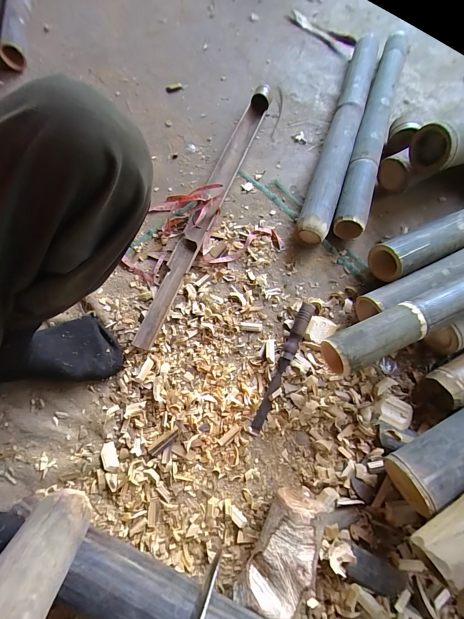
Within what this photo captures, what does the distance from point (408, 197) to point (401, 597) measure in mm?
714

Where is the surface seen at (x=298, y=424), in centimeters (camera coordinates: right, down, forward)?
(11.0, 19.1, 45.9)

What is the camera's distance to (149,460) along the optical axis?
1.431ft

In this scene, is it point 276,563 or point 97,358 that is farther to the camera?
point 97,358

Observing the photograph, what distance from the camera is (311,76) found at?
76.4 centimetres

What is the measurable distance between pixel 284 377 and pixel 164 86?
2.533ft

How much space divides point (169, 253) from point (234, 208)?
175 mm

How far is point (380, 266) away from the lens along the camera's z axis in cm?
51.8

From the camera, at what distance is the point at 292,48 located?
0.778 m

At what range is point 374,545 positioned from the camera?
0.400 metres

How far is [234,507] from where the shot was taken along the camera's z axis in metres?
0.422

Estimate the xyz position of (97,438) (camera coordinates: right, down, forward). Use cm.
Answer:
(-21.9, 21.0, 44.9)

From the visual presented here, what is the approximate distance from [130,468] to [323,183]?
623 mm

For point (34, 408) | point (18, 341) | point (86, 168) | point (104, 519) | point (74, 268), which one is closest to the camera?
point (86, 168)

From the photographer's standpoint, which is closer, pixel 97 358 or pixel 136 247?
pixel 97 358

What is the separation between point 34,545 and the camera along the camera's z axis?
9.16 inches

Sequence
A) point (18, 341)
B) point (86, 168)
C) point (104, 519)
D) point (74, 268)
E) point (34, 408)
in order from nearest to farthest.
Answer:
point (86, 168) < point (74, 268) < point (18, 341) < point (104, 519) < point (34, 408)

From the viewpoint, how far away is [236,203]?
0.601m

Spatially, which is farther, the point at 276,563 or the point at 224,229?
the point at 224,229

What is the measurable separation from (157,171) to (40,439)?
577mm

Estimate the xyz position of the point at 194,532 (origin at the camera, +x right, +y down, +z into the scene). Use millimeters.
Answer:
(-56, 332, 409)

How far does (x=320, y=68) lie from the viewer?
76.1cm

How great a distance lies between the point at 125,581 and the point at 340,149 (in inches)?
30.96
